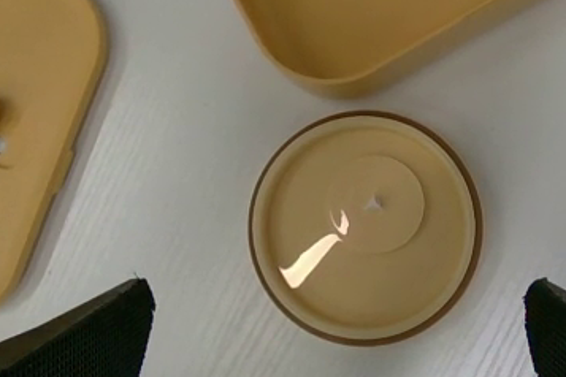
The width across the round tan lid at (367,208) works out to 108mm.
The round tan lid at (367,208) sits 293mm from the camera.
